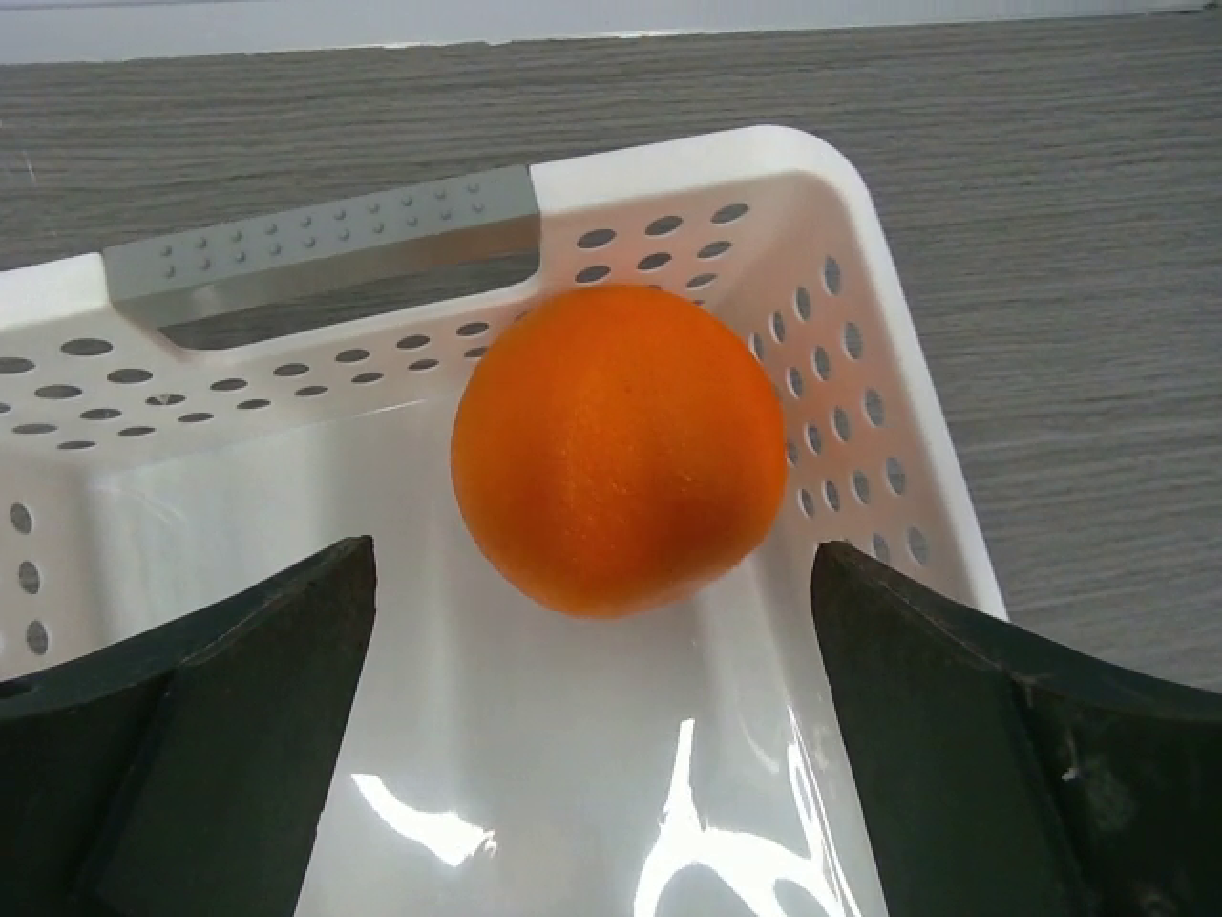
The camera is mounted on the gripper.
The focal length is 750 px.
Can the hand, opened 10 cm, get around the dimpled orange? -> Yes.
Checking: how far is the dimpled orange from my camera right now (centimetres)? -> 14.7 cm.
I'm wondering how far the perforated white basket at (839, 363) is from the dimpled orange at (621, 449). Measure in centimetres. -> 5.5 cm.
